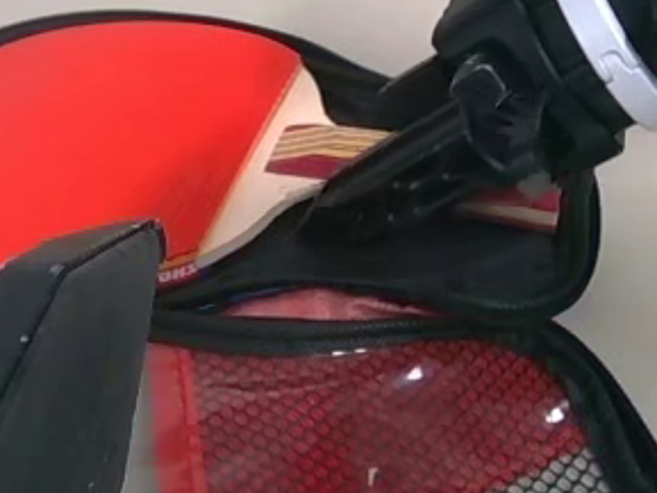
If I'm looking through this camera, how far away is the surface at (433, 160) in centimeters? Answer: 24.4 cm.
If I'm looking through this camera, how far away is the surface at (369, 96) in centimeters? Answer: 33.9 cm.
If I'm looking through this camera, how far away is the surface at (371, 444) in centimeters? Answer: 23.2 cm.
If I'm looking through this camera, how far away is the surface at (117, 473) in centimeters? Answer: 9.0 cm.
